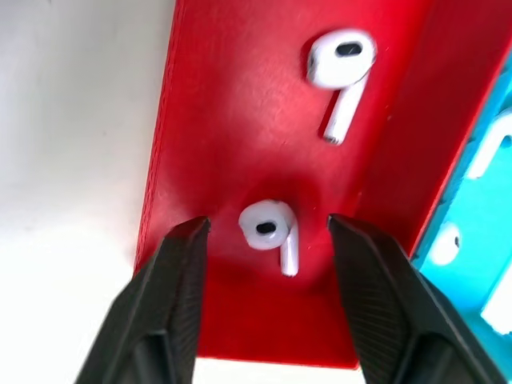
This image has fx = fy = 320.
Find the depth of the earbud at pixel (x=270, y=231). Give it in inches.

4.1

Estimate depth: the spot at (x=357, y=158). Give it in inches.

4.2

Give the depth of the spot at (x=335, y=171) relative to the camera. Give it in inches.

4.2

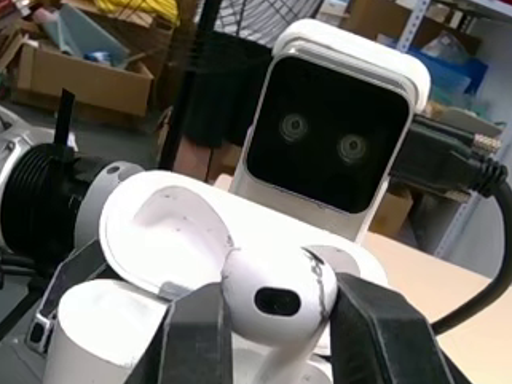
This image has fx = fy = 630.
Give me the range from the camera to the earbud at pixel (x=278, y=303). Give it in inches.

3.8

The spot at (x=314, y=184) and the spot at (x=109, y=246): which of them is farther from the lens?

spot at (x=314, y=184)

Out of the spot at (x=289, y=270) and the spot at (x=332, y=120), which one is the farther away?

spot at (x=332, y=120)

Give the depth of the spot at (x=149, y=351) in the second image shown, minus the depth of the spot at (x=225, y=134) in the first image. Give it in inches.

-1.0

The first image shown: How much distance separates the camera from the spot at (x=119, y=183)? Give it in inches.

4.1

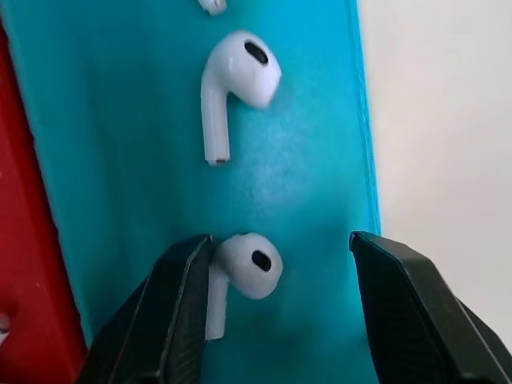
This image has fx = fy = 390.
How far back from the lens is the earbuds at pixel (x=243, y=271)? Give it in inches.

3.7

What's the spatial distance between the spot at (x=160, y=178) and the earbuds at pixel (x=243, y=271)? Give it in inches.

1.2

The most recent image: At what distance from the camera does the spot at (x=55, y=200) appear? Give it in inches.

3.3

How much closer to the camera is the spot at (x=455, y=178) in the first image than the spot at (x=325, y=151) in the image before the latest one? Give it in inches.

3.9

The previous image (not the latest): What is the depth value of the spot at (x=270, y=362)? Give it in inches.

4.1

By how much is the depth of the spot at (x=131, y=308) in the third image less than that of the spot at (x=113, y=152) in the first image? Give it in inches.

1.3

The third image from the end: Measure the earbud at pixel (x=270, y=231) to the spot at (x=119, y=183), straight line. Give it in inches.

2.1

